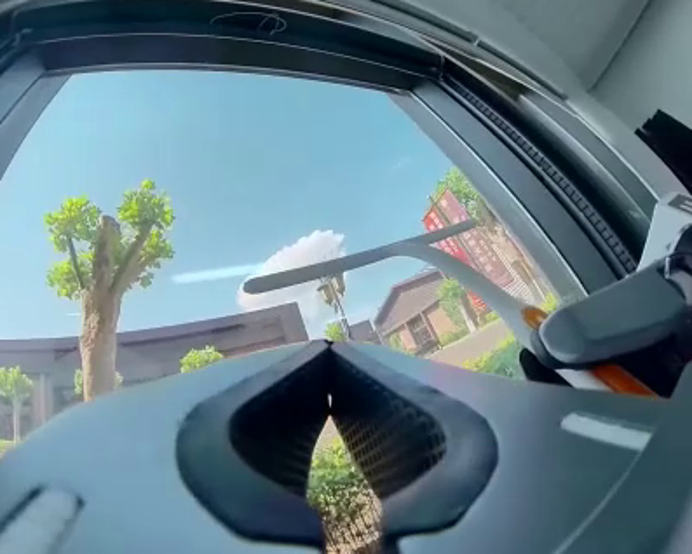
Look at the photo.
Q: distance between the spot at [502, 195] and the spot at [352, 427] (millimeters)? Roughly 446 mm.
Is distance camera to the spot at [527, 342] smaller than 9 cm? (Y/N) N.
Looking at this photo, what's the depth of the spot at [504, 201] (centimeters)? Roughly 40.4 cm.
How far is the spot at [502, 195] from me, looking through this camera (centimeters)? Roughly 40.3 cm.
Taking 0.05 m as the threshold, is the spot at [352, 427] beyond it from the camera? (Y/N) Y.
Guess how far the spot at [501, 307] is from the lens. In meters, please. Roughly 0.128 m.
